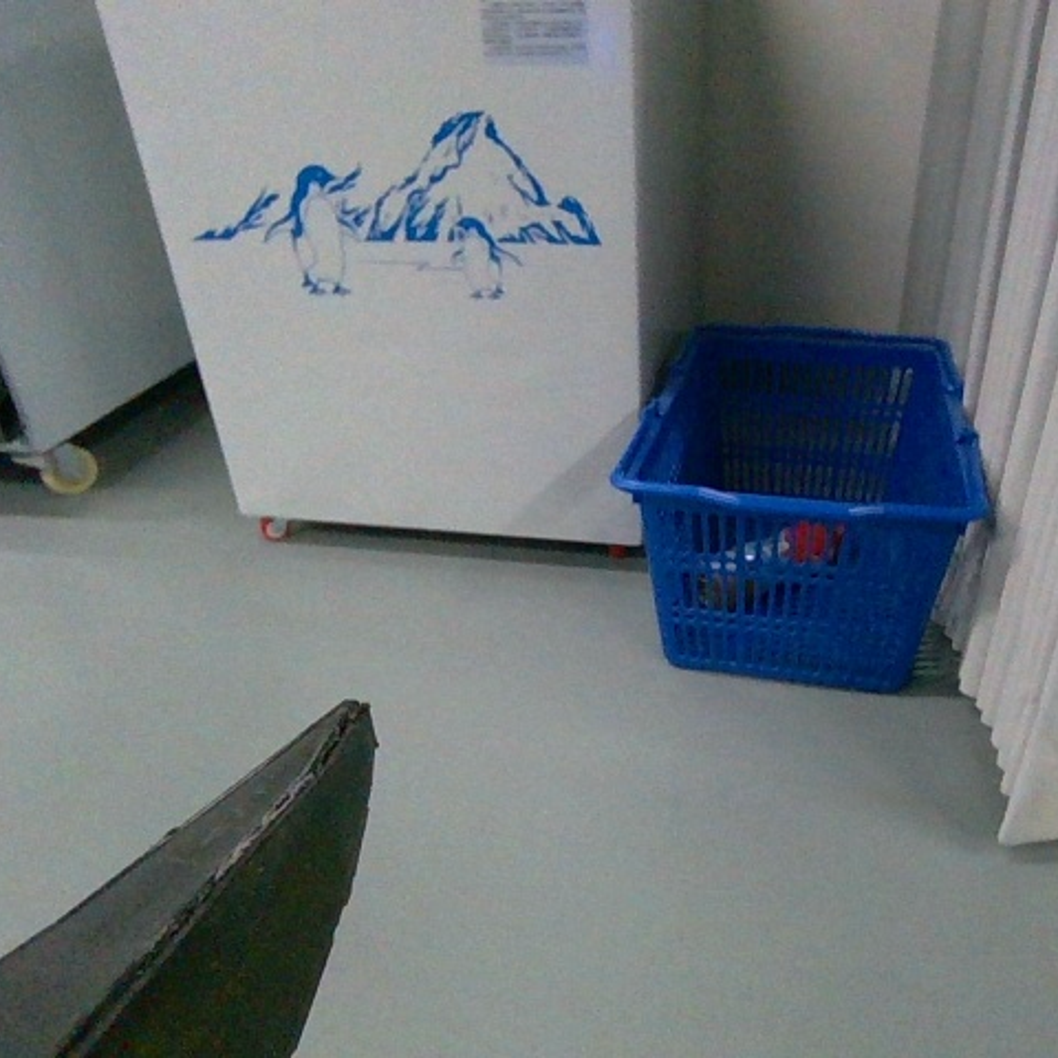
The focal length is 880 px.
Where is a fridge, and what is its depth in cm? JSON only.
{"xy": [424, 203], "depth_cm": 85.1}
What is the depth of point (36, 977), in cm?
6.2
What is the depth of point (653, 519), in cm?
83.8
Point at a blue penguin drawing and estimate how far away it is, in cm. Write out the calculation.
Position in the image: (479, 254)
Edges: (452, 232), (503, 286)
Apparent size = √((503 − 452)² + (286 − 232)²) = 74 px
Real size ≈ 7.1 cm
Distance from the camera = focal length × real size ÷ apparent size = 880 × 7.1 ÷ 74 = 84.4 cm
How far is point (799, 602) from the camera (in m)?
0.863
